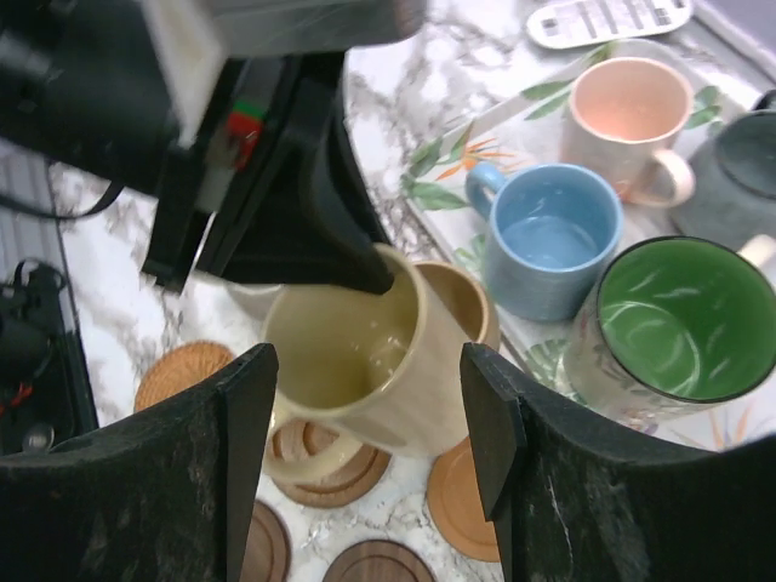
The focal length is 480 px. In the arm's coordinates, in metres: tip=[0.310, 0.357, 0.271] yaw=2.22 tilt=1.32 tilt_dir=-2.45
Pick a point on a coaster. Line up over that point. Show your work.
Coaster: pixel (300, 439)
Where the gripper would land: (384, 379)
Error right in the image ~ -0.104 m
Error up in the image ~ 0.012 m (as if seen from straight overhead; perspective puts the point's pixel below the landing spot)
Image right, in the arm's axes = (cos(yaw), sin(yaw)) = (cos(2.22), sin(2.22)) = (-0.605, 0.797)
Image up, in the arm's axes = (-sin(yaw), cos(yaw)) = (-0.797, -0.605)
Move = error right * image right + error up * image up = -0.104 * (-0.605, 0.797) + 0.012 * (-0.797, -0.605) = (0.053, -0.090) m
Goal = tip + move = (0.310, 0.357) + (0.053, -0.090) = (0.363, 0.267) m
Length of the move = sqrt(0.053**2 + (-0.090)**2) = 0.104 m
Lined up already (within 0.02 m)? 0.104 >= 0.02, so no
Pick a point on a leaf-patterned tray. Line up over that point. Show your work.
Leaf-patterned tray: pixel (515, 133)
Where the gripper would land: (384, 379)
Error right in the image ~ 0.104 m
Error up in the image ~ 0.300 m
Image right, in the arm's axes = (cos(yaw), sin(yaw)) = (cos(2.22), sin(2.22)) = (-0.605, 0.797)
Image up, in the arm's axes = (-sin(yaw), cos(yaw)) = (-0.797, -0.605)
Move = error right * image right + error up * image up = 0.104 * (-0.605, 0.797) + 0.300 * (-0.797, -0.605) = (-0.302, -0.099) m
Goal = tip + move = (0.310, 0.357) + (-0.302, -0.099) = (0.008, 0.258) m
Length of the move = sqrt((-0.302)**2 + (-0.099)**2) = 0.318 m
Lined up already (within 0.02 m)? 0.318 >= 0.02, so no
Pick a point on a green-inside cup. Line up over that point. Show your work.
Green-inside cup: pixel (688, 312)
Where the gripper would land: (384, 379)
Error right in the image ~ 0.197 m
Error up in the image ~ 0.085 m
Image right, in the arm's axes = (cos(yaw), sin(yaw)) = (cos(2.22), sin(2.22)) = (-0.605, 0.797)
Image up, in the arm's axes = (-sin(yaw), cos(yaw)) = (-0.797, -0.605)
Move = error right * image right + error up * image up = 0.197 * (-0.605, 0.797) + 0.085 * (-0.797, -0.605) = (-0.187, 0.106) m
Goal = tip + move = (0.310, 0.357) + (-0.187, 0.106) = (0.123, 0.463) m
Length of the move = sqrt((-0.187)**2 + 0.106**2) = 0.215 m
Lined up already (within 0.02 m)? 0.215 >= 0.02, so no
